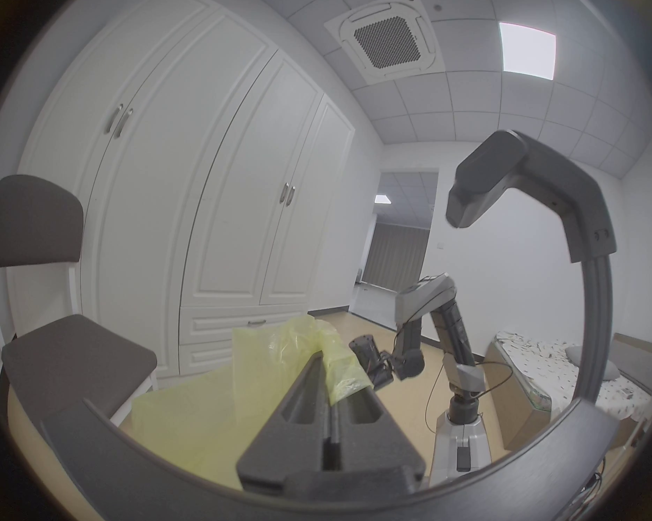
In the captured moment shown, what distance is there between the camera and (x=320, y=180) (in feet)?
3.47

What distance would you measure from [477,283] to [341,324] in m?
1.77

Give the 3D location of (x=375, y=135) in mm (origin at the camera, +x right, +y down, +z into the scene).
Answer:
(786, -2010, 2488)

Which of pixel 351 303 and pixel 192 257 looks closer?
pixel 192 257

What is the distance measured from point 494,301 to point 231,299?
8.457 ft

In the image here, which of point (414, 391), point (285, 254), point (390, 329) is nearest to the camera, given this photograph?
point (285, 254)

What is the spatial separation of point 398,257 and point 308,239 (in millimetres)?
4664

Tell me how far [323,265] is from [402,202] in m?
3.95

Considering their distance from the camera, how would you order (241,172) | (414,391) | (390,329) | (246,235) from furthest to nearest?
(390,329), (414,391), (246,235), (241,172)

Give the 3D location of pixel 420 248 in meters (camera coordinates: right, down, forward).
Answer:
(2.723, -0.345, 4.841)

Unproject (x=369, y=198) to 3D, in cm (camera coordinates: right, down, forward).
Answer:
(67.4, -98.0, 270.6)

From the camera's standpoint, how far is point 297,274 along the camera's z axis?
3.596ft

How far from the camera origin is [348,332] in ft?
6.61

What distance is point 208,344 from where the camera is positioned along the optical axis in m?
0.72

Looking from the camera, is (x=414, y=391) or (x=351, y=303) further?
(x=351, y=303)

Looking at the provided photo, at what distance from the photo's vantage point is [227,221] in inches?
27.66

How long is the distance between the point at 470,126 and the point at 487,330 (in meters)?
2.60

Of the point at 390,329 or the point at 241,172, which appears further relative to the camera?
the point at 390,329

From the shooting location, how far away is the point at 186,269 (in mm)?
606

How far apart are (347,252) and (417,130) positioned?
2.12m

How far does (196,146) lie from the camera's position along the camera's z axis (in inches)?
20.42

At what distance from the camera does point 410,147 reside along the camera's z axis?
2.46 metres

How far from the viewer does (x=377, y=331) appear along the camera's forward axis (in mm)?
2237
